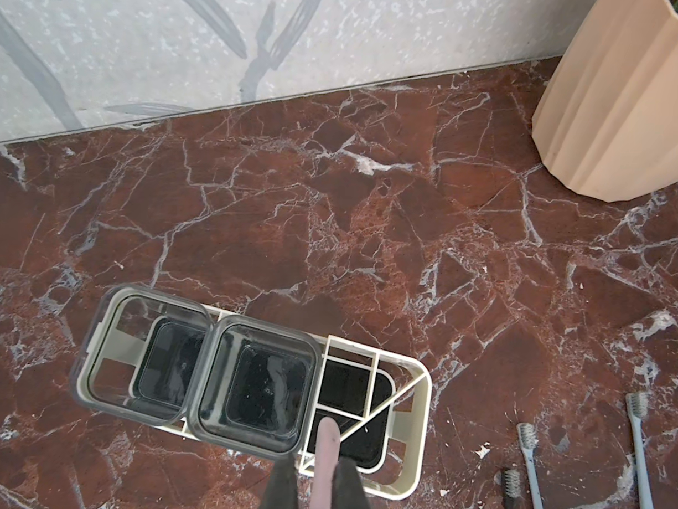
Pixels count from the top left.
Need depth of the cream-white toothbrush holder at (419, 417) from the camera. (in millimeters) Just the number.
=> 242
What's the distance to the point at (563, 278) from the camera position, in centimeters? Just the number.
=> 41.1
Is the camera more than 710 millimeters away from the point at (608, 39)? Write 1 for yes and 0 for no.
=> 0
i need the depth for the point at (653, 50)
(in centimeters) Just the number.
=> 30.0
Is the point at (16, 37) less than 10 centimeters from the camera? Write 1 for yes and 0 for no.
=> 0
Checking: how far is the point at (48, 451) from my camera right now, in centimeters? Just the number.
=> 29.9
